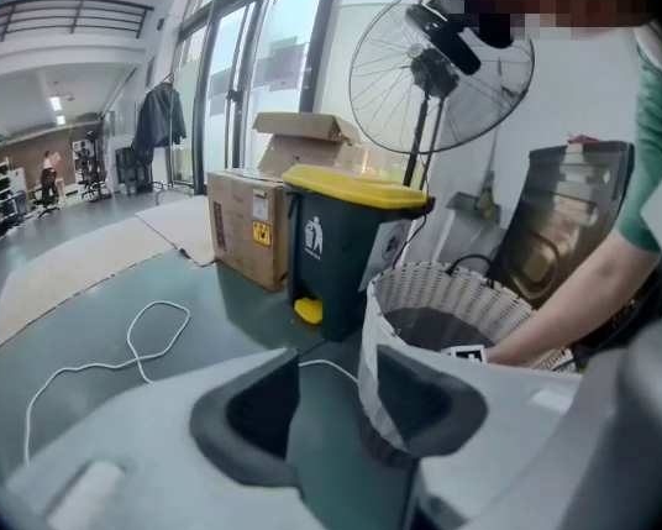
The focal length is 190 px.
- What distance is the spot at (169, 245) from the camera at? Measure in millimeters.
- Roughly 967 millimeters
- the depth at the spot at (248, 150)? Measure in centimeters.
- Roughly 152.5 centimeters
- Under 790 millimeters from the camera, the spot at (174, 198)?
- No
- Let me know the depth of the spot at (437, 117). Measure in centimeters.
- Roughly 68.8 centimeters
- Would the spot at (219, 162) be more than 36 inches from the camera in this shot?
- Yes
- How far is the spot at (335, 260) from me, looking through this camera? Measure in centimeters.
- Roughly 48.5 centimeters
